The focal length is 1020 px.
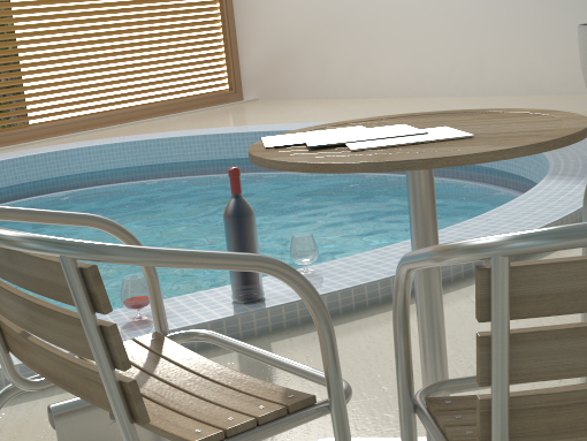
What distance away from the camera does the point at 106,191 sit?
7.79 meters

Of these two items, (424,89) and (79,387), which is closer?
(79,387)

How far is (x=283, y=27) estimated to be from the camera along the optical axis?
35.3 feet

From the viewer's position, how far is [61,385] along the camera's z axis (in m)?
1.69

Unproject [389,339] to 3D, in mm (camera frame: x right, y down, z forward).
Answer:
(287, 354, 3044)

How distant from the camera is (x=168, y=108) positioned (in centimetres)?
1057

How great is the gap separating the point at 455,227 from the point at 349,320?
94cm

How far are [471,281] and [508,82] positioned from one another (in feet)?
19.5

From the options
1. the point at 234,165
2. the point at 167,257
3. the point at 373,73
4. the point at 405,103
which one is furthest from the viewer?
the point at 373,73

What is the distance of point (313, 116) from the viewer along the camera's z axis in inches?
358

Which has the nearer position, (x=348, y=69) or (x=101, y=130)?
(x=101, y=130)

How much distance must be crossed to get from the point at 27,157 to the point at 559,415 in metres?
6.90

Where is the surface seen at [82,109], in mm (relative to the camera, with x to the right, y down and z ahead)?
(-2078, -1088, 10090)

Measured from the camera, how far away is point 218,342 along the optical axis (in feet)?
6.87

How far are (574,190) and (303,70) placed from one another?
6.50 m

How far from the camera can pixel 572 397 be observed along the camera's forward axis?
4.23ft

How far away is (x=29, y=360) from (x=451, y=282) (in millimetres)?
2032

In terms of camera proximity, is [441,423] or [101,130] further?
[101,130]

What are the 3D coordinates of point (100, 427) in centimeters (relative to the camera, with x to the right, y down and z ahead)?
(-41, 45, 221)

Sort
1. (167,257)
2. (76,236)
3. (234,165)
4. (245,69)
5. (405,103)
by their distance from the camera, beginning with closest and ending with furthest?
(167,257) < (76,236) < (234,165) < (405,103) < (245,69)

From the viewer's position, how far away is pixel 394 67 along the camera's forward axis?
993 cm

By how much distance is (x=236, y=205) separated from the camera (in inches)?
127

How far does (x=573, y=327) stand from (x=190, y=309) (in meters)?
2.14
